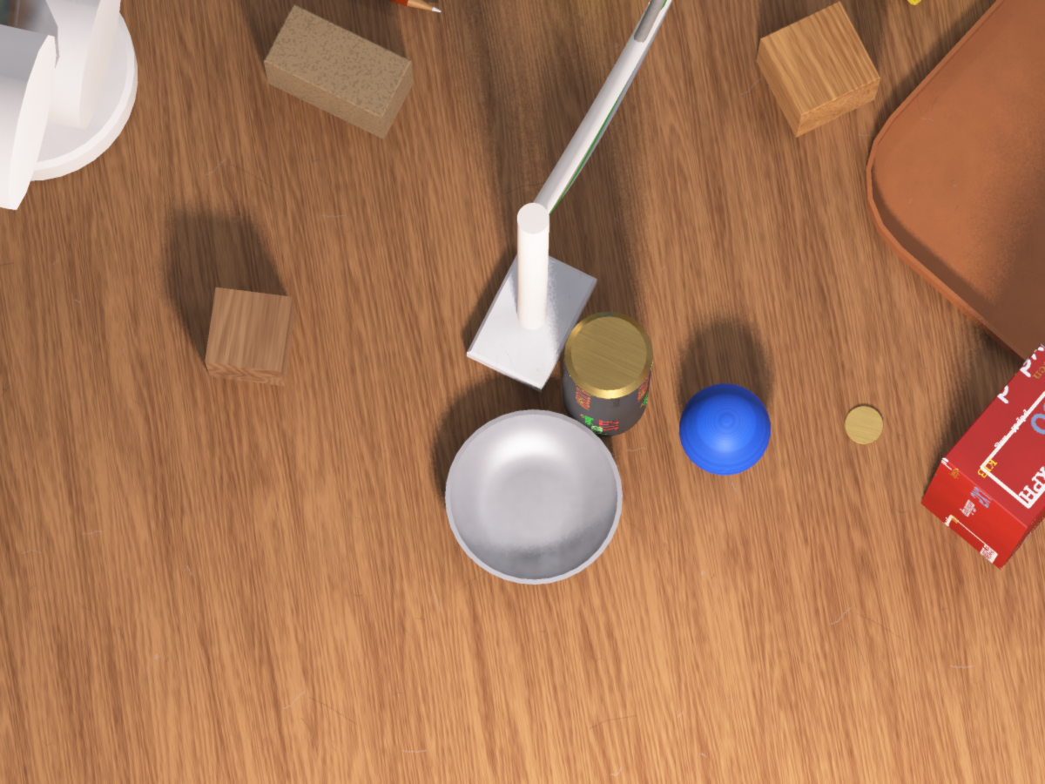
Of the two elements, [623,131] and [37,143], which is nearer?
[37,143]

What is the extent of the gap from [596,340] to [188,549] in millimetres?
303

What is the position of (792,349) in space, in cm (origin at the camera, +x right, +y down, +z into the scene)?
(16.9, -2.6, 295.8)

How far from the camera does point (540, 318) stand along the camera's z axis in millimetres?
2919

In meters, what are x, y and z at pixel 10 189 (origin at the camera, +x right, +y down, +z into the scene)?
(-0.287, -0.113, 2.650)

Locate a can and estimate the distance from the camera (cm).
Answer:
(607, 373), 281.8 cm

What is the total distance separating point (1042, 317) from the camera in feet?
9.707

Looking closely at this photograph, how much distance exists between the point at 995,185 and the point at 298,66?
0.445 m

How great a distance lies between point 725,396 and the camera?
289.9 cm

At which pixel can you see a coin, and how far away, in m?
(864, 425), 2.946 m

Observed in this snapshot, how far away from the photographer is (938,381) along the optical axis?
2.954 metres

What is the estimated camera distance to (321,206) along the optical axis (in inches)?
117.14

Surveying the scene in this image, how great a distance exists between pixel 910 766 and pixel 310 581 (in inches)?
15.25

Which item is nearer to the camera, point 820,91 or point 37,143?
point 37,143

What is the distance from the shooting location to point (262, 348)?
291.0 cm

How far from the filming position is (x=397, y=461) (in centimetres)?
294.4

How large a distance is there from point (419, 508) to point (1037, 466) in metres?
0.400

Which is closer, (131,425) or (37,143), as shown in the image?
(37,143)

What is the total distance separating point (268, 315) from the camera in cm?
291.3
